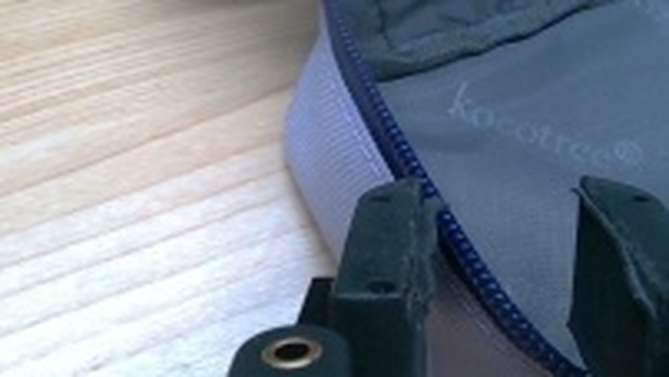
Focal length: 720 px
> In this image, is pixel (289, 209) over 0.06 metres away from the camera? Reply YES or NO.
YES
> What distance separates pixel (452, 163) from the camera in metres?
It's about 0.155 metres away.
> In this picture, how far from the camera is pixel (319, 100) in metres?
The camera is 0.122 metres from pixel (319, 100).
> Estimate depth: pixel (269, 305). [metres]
Roughly 0.140 metres.
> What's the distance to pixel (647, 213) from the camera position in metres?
The depth is 0.085 metres.
